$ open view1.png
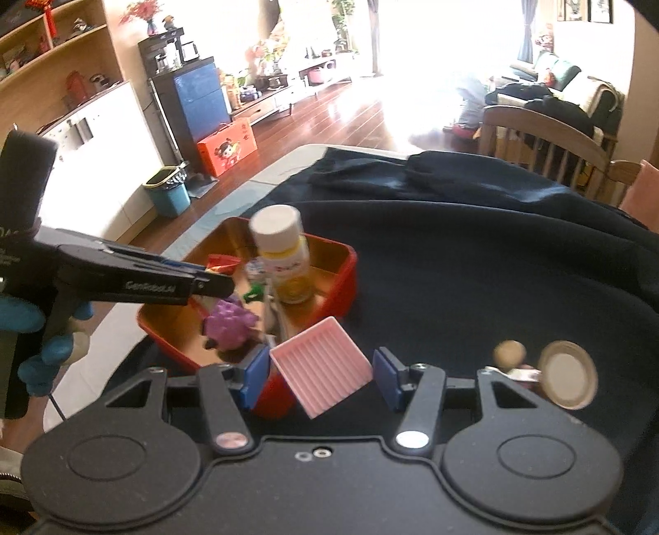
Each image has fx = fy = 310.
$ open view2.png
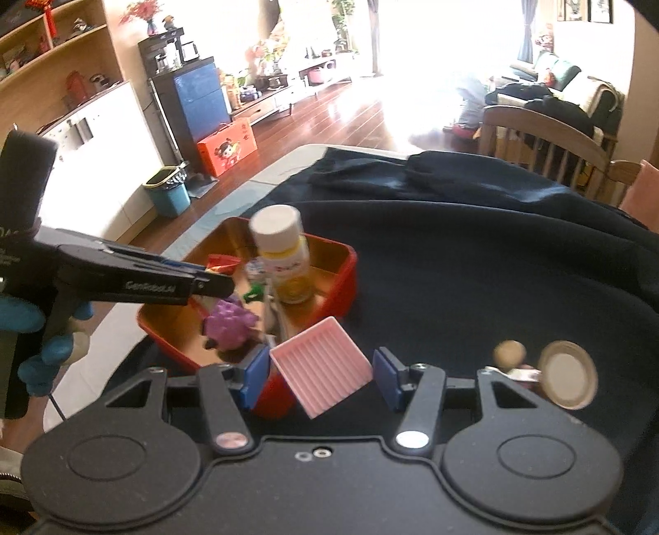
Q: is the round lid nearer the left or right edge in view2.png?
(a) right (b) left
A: (a)
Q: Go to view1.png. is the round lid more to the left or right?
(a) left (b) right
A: (b)
